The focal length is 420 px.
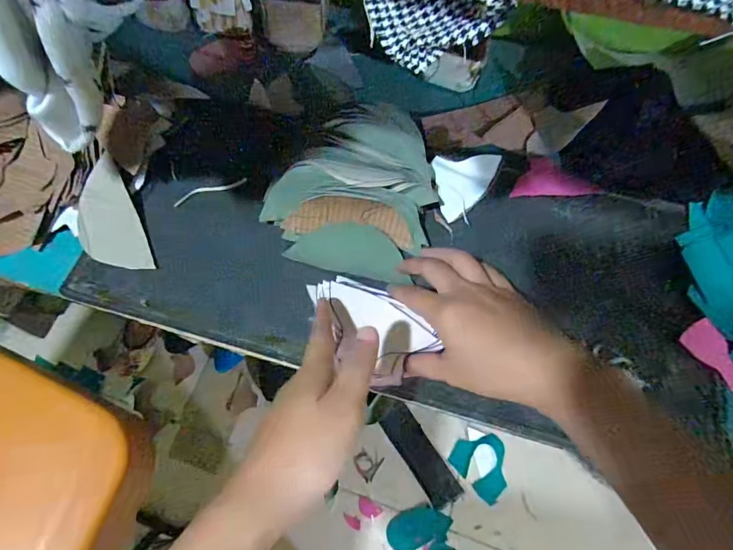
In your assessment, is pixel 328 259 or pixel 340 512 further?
pixel 340 512

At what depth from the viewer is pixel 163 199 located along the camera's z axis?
1.260ft

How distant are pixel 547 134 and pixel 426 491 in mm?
705

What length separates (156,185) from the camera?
389 mm

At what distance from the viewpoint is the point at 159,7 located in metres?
0.47

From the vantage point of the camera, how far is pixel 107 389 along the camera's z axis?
897mm

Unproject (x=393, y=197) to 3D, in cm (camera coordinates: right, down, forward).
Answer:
(2.1, -6.3, 34.7)

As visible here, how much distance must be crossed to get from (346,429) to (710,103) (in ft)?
1.59

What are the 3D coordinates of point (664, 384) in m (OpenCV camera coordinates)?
(0.227, 0.084, 0.338)

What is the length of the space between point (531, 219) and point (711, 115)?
0.714 ft

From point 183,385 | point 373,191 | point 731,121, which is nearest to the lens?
point 373,191

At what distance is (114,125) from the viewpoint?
37.5 cm

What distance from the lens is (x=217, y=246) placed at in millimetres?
375

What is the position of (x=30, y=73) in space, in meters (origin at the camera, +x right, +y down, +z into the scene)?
(-0.143, -0.086, 0.172)

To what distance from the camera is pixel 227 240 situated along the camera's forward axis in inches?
14.90

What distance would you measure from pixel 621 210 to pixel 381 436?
2.183 feet

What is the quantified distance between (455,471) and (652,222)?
655 millimetres

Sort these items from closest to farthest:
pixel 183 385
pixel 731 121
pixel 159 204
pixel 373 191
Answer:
pixel 373 191, pixel 159 204, pixel 731 121, pixel 183 385

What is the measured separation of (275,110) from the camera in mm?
455

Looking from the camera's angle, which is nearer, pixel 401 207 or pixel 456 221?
pixel 401 207

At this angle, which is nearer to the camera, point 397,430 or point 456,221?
point 456,221

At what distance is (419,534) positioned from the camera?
0.82m

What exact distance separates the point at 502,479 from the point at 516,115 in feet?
2.36
